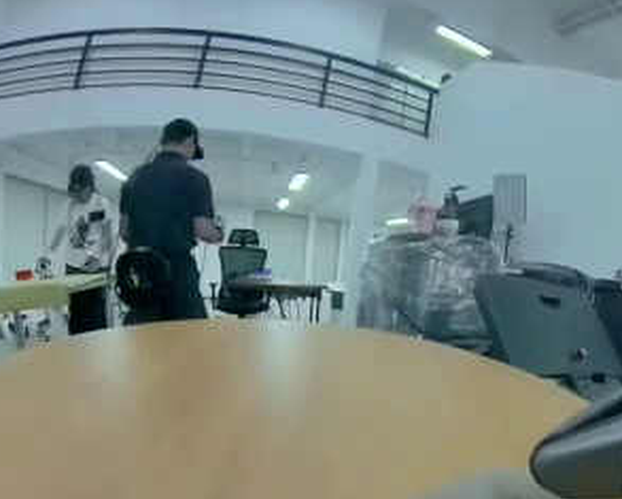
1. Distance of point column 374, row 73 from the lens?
Close to 430.8 centimeters.
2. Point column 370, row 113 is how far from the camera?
It's roughly 430.9 centimeters from the lens.
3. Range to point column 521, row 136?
Roughly 259.2 centimeters from the viewpoint.
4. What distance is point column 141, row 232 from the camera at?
I'd say 161.6 centimeters.
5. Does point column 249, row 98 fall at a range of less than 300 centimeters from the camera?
no
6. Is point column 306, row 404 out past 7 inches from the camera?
yes
